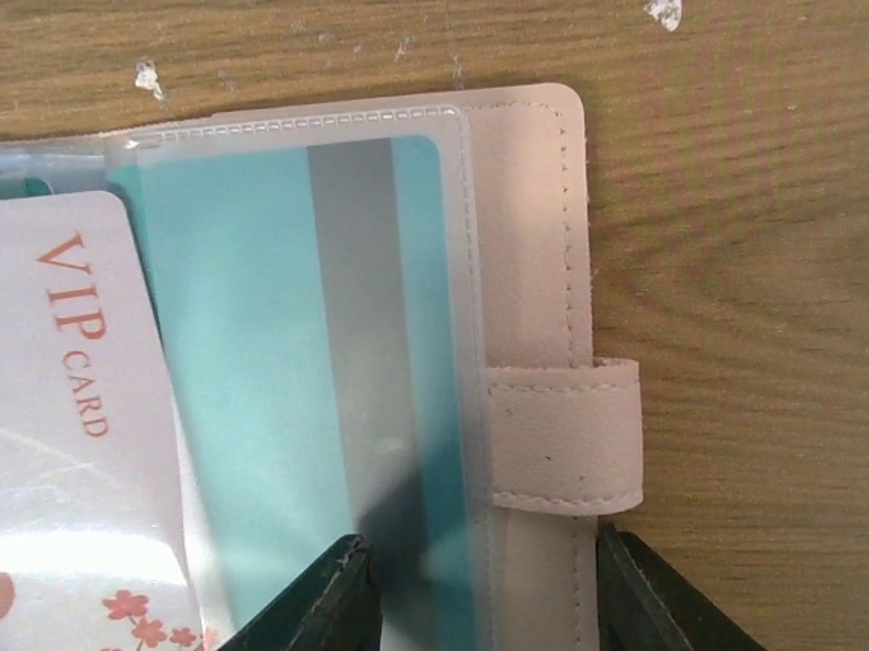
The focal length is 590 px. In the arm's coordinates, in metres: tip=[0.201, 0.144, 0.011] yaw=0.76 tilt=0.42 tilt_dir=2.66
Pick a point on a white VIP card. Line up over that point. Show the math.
White VIP card: pixel (99, 612)
Where the gripper would land: (489, 569)
Error right in the picture ≈ -0.066 m
Error up in the picture ≈ -0.009 m
Picture right, in the arm's axes = (cos(yaw), sin(yaw)) = (cos(0.76), sin(0.76)) = (0.725, 0.689)
Picture up, in the arm's axes = (-sin(yaw), cos(yaw)) = (-0.689, 0.725)
Move = error right × picture right + error up × picture up = -0.066 × (0.725, 0.689) + (-0.009) × (-0.689, 0.725) = (-0.042, -0.052) m
New position = tip + move = (0.201, 0.144) + (-0.042, -0.052) = (0.159, 0.092) m
Length of the move = √((-0.042)² + (-0.052)²) = 0.067 m
Lined up before the move (within 0.02 m)? 0.067 ≥ 0.02, so no
